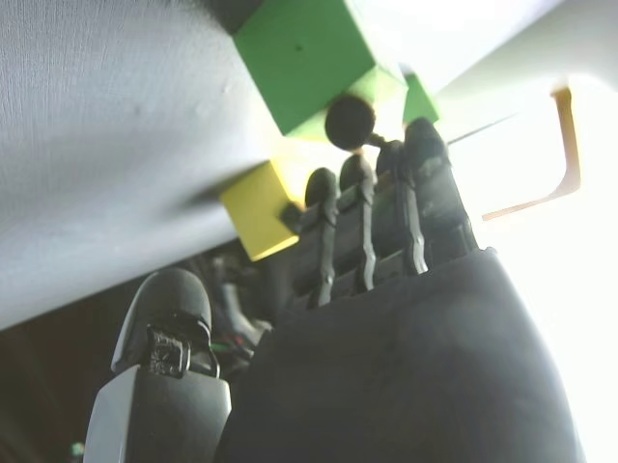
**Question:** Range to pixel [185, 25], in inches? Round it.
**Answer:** 6

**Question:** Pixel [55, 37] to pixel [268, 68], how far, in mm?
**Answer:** 90

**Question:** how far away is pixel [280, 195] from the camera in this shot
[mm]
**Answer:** 446

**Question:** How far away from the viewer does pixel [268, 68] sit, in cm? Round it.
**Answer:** 17

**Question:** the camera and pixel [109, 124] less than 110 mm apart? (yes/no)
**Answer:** no

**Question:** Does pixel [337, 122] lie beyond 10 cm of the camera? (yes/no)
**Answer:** yes

